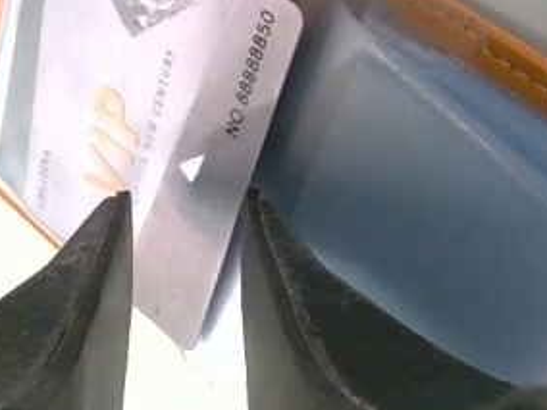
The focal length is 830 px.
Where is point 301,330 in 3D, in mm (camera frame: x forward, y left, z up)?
(89, -3, -13)

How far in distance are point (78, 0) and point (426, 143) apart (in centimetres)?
7.1

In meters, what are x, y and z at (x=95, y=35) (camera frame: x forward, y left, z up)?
(0.152, 0.034, 0.032)

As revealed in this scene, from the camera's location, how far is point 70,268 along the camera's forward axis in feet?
0.344

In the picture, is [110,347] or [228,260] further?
[228,260]

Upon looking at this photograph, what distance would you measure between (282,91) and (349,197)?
0.067ft

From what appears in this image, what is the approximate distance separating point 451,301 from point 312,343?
53 mm

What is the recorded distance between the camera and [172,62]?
0.472 feet

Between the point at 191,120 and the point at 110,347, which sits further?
the point at 191,120

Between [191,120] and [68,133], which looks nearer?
[191,120]

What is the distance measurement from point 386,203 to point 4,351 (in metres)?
0.070

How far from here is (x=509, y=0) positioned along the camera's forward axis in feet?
0.400

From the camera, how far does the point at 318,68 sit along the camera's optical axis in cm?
13.1

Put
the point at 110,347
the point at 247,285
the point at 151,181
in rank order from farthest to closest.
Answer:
the point at 151,181 > the point at 247,285 > the point at 110,347

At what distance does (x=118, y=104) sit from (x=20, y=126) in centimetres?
3.4

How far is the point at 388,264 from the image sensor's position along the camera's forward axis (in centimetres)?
13.7

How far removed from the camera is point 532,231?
4.78 inches

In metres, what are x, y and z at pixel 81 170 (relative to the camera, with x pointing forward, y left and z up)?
(0.171, 0.040, 0.007)

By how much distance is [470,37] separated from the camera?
125mm

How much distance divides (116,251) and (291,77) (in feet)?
0.137

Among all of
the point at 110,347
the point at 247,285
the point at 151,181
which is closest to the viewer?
the point at 110,347

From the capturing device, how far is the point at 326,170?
13.8 cm

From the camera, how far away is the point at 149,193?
0.162m
